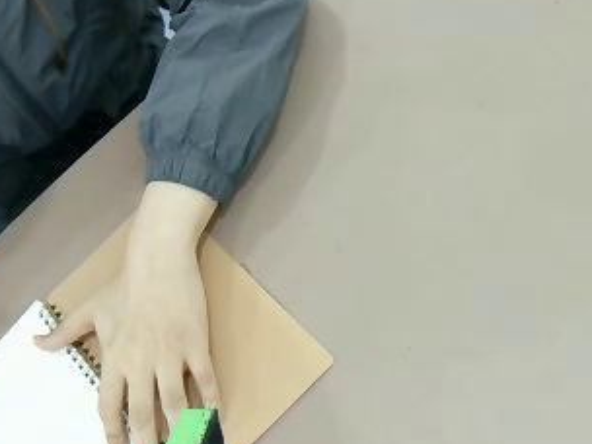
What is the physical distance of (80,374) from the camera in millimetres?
530

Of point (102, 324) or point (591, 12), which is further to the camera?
point (591, 12)

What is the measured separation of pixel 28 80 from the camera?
582 millimetres

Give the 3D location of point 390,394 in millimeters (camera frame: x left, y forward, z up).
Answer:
(-65, 481, -121)

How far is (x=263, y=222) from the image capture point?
55.0cm

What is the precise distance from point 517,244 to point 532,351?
0.266ft

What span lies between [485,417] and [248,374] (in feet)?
0.567

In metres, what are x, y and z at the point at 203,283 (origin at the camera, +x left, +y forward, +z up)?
(0.072, 0.540, -0.047)

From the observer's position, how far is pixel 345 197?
542mm

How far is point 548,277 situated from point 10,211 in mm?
571

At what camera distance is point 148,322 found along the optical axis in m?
0.492

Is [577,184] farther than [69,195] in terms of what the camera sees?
No

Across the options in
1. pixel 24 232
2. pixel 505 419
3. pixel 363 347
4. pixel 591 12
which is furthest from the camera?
pixel 24 232

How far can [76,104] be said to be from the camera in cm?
65.8

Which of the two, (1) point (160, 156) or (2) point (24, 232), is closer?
(1) point (160, 156)

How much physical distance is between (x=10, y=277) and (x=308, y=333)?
0.894 feet

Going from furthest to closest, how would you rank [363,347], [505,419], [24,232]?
[24,232] > [363,347] > [505,419]

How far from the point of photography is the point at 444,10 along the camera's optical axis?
586 mm

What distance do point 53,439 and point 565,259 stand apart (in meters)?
0.415

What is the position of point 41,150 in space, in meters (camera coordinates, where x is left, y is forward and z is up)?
(0.258, 0.678, 0.070)

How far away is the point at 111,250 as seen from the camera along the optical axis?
1.861 feet

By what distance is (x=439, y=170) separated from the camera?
1.749 feet

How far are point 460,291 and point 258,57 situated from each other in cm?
23.0
